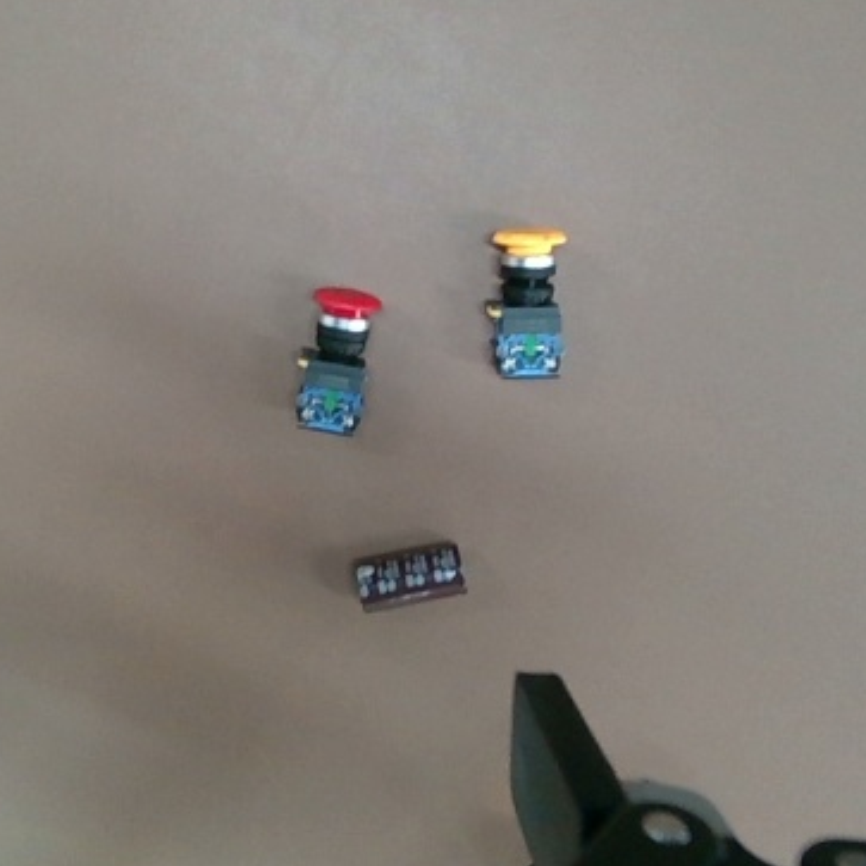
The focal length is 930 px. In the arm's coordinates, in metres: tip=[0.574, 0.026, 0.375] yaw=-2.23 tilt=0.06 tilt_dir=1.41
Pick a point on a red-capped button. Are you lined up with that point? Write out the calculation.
Red-capped button: at (337, 366)
Spot straight below the gripper: (319, 376)
Gap right in the image ≈ 0.010 m
Gap up in the image ≈ 0.007 m
Image right, in the arm's axes = (cos(yaw), sin(yaw)) = (cos(-2.23), sin(-2.23)) = (-0.612, -0.790)
Image up, in the arm's axes = (-sin(yaw), cos(yaw)) = (0.790, -0.612)
Move = gap right × image right + gap up × image up = 0.010 × (-0.612, -0.790) + 0.007 × (0.790, -0.612) = (-0.001, -0.012) m
Target = tip + move = (0.574, 0.026) + (-0.001, -0.012) = (0.573, 0.014) m
Distance to move = √((-0.001)² + (-0.012)²) = 0.012 m
Lined up (within 0.02 m)? 0.012 < 0.02, so yes
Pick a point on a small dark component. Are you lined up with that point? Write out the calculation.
Small dark component: at (406, 578)
Spot straight below the gripper: (319, 376)
Gap right in the image ≈ 0.050 m
Gap up in the image ≈ -0.120 m
Image right, in the arm's axes = (cos(yaw), sin(yaw)) = (cos(-2.23), sin(-2.23)) = (-0.612, -0.790)
Image up, in the arm's axes = (-sin(yaw), cos(yaw)) = (0.790, -0.612)
Move = gap right × image right + gap up × image up = 0.050 × (-0.612, -0.790) + (-0.120) × (0.790, -0.612) = (-0.125, 0.034) m
Target = tip + move = (0.574, 0.026) + (-0.125, 0.034) = (0.449, 0.060) m
Distance to move = √((-0.125)² + 0.034²) = 0.130 m
Lined up (within 0.02 m)? 0.130 ≥ 0.02, so no
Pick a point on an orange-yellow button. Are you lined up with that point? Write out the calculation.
Orange-yellow button: at (526, 311)
Spot straight below the gripper: (319, 376)
Gap right in the image ≈ 0.111 m
Gap up in the image ≈ 0.036 m
Image right, in the arm's axes = (cos(yaw), sin(yaw)) = (cos(-2.23), sin(-2.23)) = (-0.612, -0.790)
Image up, in the arm's axes = (-sin(yaw), cos(yaw)) = (0.790, -0.612)
Move = gap right × image right + gap up × image up = 0.111 × (-0.612, -0.790) + 0.036 × (0.790, -0.612) = (-0.039, -0.110) m
Target = tip + move = (0.574, 0.026) + (-0.039, -0.110) = (0.535, -0.084) m
Distance to move = √((-0.039)² + (-0.110)²) = 0.117 m
Lined up (within 0.02 m)? 0.117 ≥ 0.02, so no
